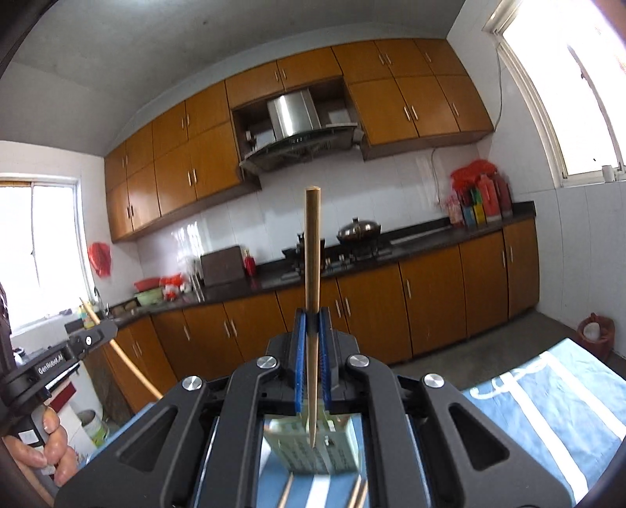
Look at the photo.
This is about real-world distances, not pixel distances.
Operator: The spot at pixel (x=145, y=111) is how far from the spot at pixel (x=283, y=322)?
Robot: About 2.41 m
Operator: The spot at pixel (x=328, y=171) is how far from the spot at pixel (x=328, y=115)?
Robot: About 0.51 m
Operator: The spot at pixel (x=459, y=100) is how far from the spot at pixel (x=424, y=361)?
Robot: About 1.93 m
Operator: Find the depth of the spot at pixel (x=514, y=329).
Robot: About 1.21 m
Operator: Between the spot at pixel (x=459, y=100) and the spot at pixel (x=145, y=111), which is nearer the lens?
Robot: The spot at pixel (x=459, y=100)
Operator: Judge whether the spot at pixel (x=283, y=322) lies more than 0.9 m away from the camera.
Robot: Yep
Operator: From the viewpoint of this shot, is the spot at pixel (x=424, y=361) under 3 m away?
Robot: Yep
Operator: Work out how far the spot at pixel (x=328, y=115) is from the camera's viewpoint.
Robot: About 1.81 m
